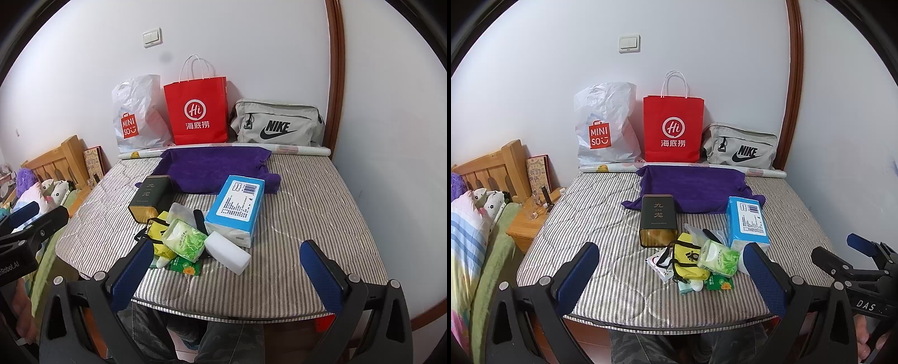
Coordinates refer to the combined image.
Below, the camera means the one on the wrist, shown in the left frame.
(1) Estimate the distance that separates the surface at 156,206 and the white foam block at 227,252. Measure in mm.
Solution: 189 mm
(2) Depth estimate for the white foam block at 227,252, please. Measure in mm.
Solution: 272 mm
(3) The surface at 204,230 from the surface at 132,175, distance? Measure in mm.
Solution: 397 mm
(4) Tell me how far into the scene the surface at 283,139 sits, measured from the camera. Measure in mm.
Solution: 602 mm
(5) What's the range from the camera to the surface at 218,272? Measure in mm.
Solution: 294 mm
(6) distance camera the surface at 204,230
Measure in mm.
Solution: 355 mm
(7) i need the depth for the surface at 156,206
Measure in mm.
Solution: 355 mm
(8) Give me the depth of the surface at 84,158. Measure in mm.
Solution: 819 mm
